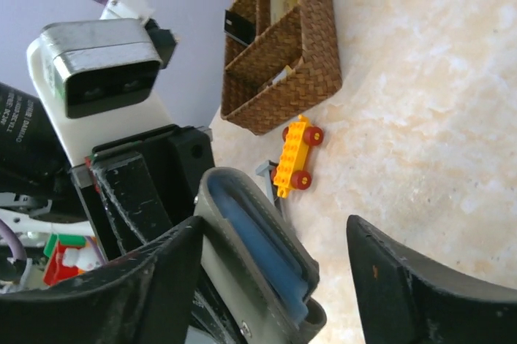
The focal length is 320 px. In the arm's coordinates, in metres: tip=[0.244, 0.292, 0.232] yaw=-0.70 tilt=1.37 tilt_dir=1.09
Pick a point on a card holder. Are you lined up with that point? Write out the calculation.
Card holder: pixel (262, 269)
Where the gripper would land if lowered straight down: (276, 220)
Error right in the picture ≈ 0.011 m (as if seen from straight overhead; perspective puts the point's pixel left of the landing spot)
Error up in the picture ≈ -0.025 m
Picture right, in the arm's axes = (cos(yaw), sin(yaw)) = (cos(-0.70), sin(-0.70)) = (0.765, -0.644)
Picture up, in the arm's axes = (-sin(yaw), cos(yaw)) = (0.644, 0.765)
Move = error right × picture right + error up × picture up = 0.011 × (0.765, -0.644) + (-0.025) × (0.644, 0.765) = (-0.008, -0.026) m
Goal = tip + move = (0.244, 0.292) + (-0.008, -0.026) = (0.236, 0.266) m
Distance to move = √((-0.008)² + (-0.026)²) = 0.027 m
Lined up (within 0.02 m)? 0.027 ≥ 0.02, so no
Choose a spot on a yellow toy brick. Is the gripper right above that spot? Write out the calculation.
Yellow toy brick: pixel (303, 135)
Where the gripper would land if lowered straight down: (276, 220)
Error right in the picture ≈ -0.148 m (as if seen from straight overhead; perspective puts the point's pixel right of the landing spot)
Error up in the picture ≈ 0.189 m
Picture right, in the arm's axes = (cos(yaw), sin(yaw)) = (cos(-0.70), sin(-0.70)) = (0.765, -0.644)
Picture up, in the arm's axes = (-sin(yaw), cos(yaw)) = (0.644, 0.765)
Move = error right × picture right + error up × picture up = -0.148 × (0.765, -0.644) + 0.189 × (0.644, 0.765) = (0.008, 0.240) m
Goal = tip + move = (0.244, 0.292) + (0.008, 0.240) = (0.252, 0.532) m
Distance to move = √(0.008² + 0.240²) = 0.240 m
Lined up (within 0.02 m)? 0.240 ≥ 0.02, so no
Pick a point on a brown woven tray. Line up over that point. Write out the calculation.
Brown woven tray: pixel (294, 43)
Where the gripper would land if lowered straight down: (276, 220)
Error right in the picture ≈ -0.150 m (as if seen from straight overhead; perspective puts the point's pixel right of the landing spot)
Error up in the picture ≈ 0.352 m
Picture right, in the arm's axes = (cos(yaw), sin(yaw)) = (cos(-0.70), sin(-0.70)) = (0.765, -0.644)
Picture up, in the arm's axes = (-sin(yaw), cos(yaw)) = (0.644, 0.765)
Move = error right × picture right + error up × picture up = -0.150 × (0.765, -0.644) + 0.352 × (0.644, 0.765) = (0.112, 0.366) m
Goal = tip + move = (0.244, 0.292) + (0.112, 0.366) = (0.356, 0.658) m
Distance to move = √(0.112² + 0.366²) = 0.383 m
Lined up before moving (within 0.02 m)? 0.383 ≥ 0.02, so no
